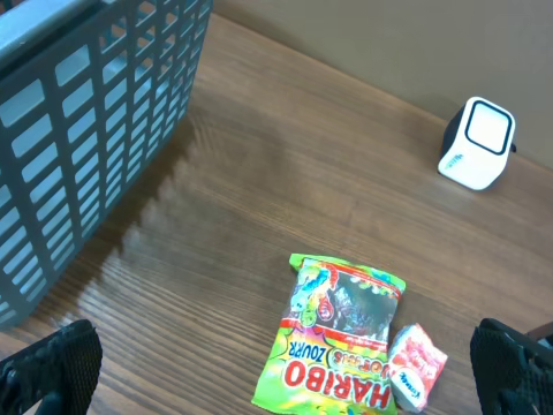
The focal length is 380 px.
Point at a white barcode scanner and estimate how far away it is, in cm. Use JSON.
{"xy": [479, 130], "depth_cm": 58.2}
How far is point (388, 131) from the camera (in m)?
0.64
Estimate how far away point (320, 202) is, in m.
0.51
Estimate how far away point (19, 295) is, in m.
0.28
